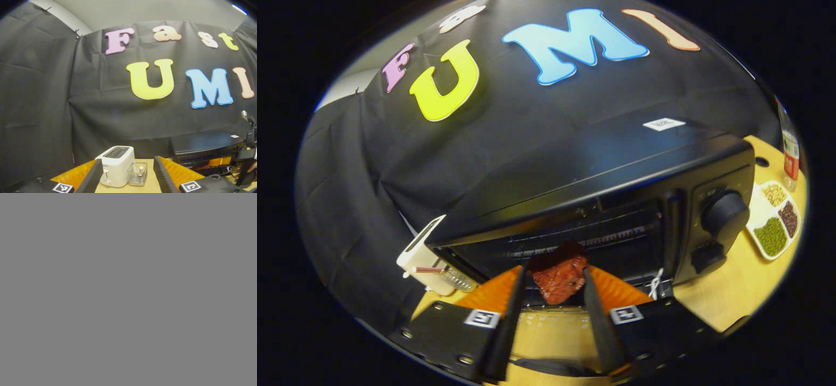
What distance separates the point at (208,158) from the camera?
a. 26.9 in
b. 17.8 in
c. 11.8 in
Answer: c
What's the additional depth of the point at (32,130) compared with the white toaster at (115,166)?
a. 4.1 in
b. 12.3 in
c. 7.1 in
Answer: a
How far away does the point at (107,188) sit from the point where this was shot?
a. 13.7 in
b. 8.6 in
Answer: a
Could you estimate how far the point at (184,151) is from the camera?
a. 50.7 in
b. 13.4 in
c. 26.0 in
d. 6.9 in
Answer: b
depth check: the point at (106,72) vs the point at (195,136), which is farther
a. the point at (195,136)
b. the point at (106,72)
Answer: b
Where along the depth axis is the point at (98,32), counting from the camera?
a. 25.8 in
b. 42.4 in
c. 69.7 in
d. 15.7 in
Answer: b
